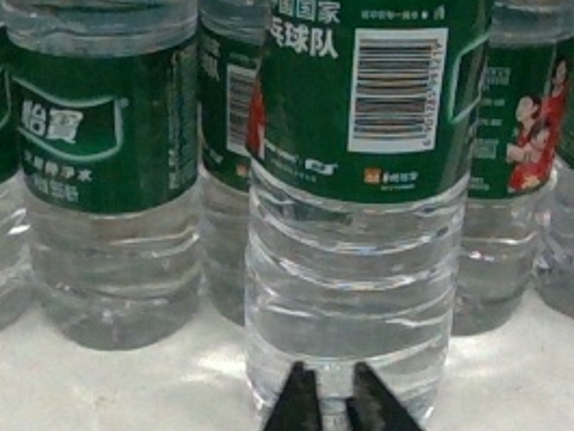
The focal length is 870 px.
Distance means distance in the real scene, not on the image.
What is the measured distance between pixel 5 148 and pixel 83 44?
60mm

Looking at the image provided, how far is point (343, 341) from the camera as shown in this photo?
0.829 feet

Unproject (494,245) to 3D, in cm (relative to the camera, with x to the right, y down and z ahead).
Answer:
(7.3, 1.1, 31.0)

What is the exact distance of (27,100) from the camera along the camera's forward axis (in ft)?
0.89

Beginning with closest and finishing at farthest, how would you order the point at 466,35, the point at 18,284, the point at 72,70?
the point at 466,35
the point at 72,70
the point at 18,284

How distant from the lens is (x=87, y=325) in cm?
31.5

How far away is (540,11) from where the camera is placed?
0.27 m

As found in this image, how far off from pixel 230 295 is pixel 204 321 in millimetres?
17

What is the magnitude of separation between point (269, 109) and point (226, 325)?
0.13 metres

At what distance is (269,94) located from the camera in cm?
22.2

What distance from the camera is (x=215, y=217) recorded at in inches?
12.28

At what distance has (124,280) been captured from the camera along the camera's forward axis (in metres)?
0.30

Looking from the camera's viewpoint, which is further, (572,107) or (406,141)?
(572,107)

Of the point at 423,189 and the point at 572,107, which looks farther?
the point at 572,107

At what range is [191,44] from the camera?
0.28 metres

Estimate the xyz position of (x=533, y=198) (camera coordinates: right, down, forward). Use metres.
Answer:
(0.086, -0.006, 0.306)

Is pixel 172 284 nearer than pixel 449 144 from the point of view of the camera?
No

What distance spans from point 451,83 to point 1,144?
0.525 ft

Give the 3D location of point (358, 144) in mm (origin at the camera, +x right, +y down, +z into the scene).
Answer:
(17, -18, 215)

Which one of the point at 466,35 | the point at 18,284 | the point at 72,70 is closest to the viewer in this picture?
the point at 466,35

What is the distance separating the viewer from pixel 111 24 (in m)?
0.26

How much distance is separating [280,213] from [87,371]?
0.12 metres

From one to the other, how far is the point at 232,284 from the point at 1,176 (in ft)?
0.31
